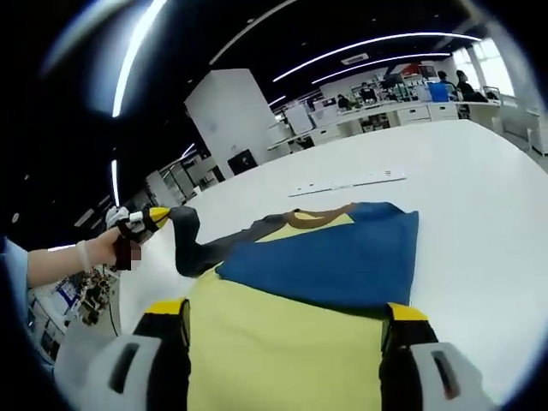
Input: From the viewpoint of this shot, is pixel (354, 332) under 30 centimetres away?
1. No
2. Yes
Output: 2.
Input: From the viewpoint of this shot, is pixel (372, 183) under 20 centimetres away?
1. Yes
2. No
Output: 2.
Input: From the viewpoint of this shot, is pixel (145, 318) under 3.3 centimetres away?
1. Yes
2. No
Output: 2.
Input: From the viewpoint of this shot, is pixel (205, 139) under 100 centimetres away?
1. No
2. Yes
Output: 1.
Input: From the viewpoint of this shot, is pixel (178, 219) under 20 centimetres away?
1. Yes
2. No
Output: 2.
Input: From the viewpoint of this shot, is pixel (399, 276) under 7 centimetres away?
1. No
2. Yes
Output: 1.
